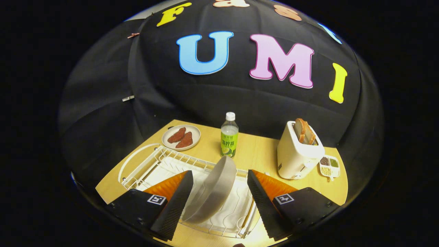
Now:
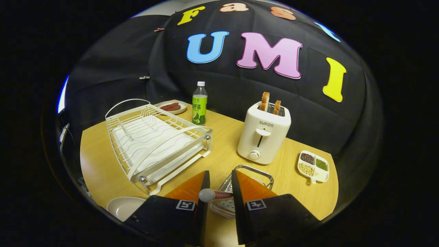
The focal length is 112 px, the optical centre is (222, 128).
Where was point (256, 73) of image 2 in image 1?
[271, 85]
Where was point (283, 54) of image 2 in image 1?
[298, 62]
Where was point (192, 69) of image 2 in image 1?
[191, 82]
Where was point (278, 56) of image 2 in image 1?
[293, 65]
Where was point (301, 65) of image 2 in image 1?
[314, 73]
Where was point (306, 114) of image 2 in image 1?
[315, 119]
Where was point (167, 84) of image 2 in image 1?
[158, 101]
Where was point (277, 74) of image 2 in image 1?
[292, 85]
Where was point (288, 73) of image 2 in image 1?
[302, 83]
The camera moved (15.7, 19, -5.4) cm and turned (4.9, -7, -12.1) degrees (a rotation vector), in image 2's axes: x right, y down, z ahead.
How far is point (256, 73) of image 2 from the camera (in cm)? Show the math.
In image 1: (271, 85)
Lens distortion: too large to triangulate
Depth by eye: about 50.9 cm
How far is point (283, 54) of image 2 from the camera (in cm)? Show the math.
In image 1: (298, 62)
Lens distortion: too large to triangulate
Depth by eye: about 39.1 cm
